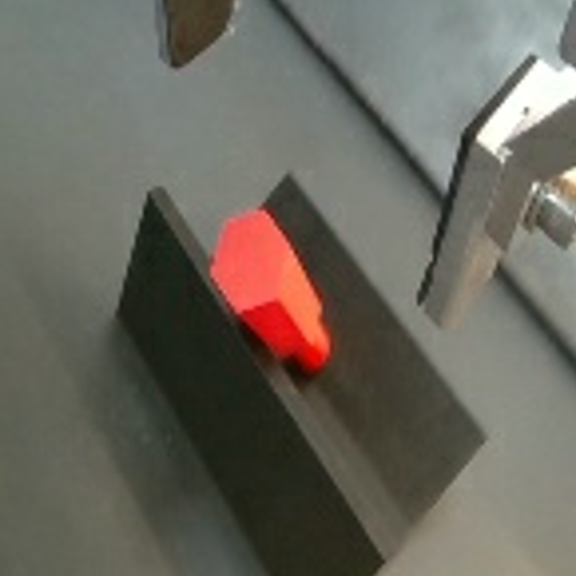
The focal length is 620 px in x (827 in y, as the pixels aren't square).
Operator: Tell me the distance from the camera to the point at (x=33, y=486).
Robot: Close to 19.4 cm.
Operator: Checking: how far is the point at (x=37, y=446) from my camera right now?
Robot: 20.2 cm, roughly.
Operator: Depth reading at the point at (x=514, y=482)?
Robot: That's 29.3 cm.
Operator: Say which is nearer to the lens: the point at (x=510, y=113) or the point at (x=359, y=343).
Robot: The point at (x=510, y=113) is the nearer one.
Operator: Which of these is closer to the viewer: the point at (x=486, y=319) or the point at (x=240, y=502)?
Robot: The point at (x=240, y=502).
